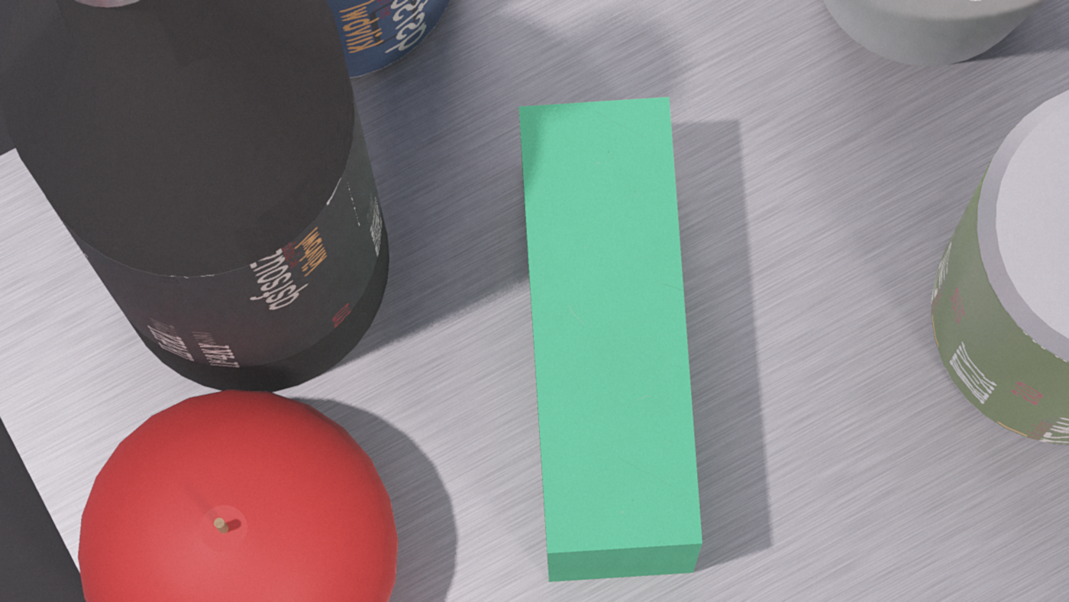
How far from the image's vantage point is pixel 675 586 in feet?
2.851

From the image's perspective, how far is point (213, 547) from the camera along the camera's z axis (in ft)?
2.610

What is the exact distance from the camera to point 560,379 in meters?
0.820

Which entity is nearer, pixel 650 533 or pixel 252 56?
pixel 252 56

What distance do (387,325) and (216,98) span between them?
22.5 cm

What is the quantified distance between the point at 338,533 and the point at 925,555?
0.169m

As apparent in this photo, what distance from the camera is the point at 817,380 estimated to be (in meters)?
0.880

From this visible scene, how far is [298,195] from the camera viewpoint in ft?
2.326

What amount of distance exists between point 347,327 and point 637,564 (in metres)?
0.100

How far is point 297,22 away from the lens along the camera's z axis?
27.15 inches

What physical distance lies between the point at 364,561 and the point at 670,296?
0.104 metres

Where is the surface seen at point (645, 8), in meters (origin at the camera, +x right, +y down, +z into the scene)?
(0.031, -0.082, 0.903)

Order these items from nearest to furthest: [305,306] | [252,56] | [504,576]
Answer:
[252,56], [305,306], [504,576]

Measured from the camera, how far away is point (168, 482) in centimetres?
80.2

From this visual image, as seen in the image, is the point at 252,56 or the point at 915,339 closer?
the point at 252,56

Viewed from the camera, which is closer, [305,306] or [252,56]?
[252,56]

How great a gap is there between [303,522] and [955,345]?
182mm

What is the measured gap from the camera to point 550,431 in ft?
2.680

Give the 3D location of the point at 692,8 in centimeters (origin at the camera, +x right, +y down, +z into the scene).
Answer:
(4.5, -8.2, 90.3)

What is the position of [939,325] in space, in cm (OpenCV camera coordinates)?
(10.9, 0.7, 86.4)

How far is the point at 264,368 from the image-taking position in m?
0.848

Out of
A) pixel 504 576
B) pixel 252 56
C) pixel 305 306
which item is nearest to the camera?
pixel 252 56
